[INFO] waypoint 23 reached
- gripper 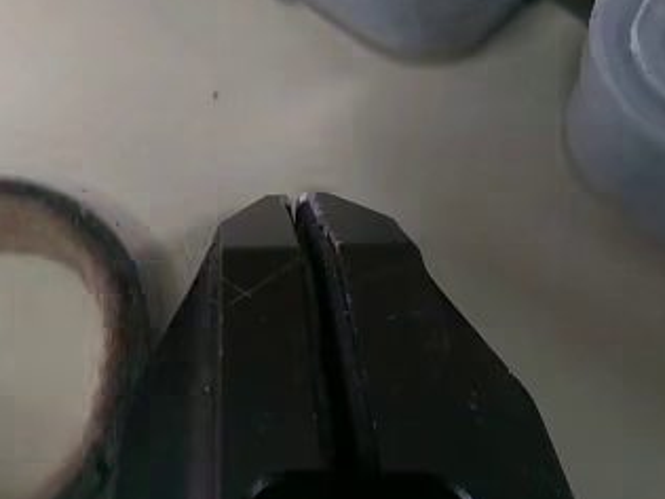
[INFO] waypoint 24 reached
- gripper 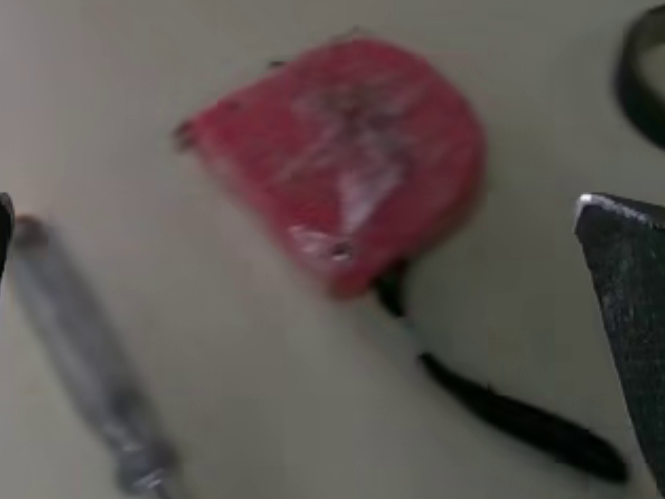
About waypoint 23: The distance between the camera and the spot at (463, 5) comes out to 10.5 cm.
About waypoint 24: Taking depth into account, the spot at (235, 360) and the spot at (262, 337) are 0.8 cm apart.
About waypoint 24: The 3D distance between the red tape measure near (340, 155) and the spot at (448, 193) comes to 2.5 cm.
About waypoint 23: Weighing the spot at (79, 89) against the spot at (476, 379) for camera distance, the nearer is the spot at (476, 379).
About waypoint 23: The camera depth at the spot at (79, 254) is 9.3 cm.
